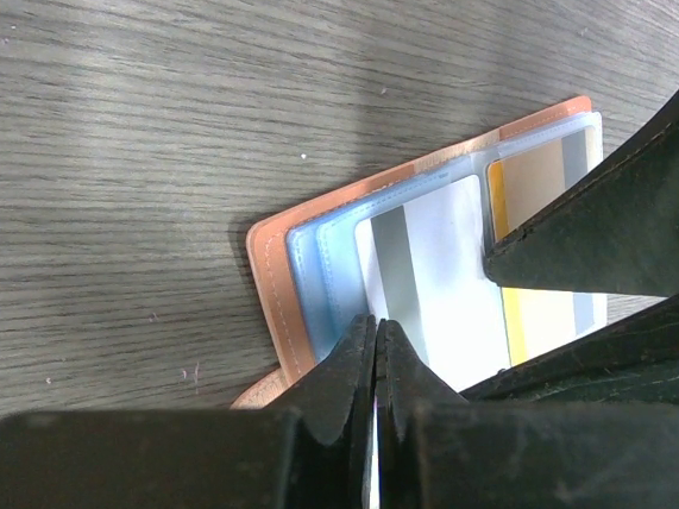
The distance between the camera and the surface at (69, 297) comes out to 0.113 metres.
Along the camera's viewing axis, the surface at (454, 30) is 0.161 metres out.
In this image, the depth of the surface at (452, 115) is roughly 0.167 metres.
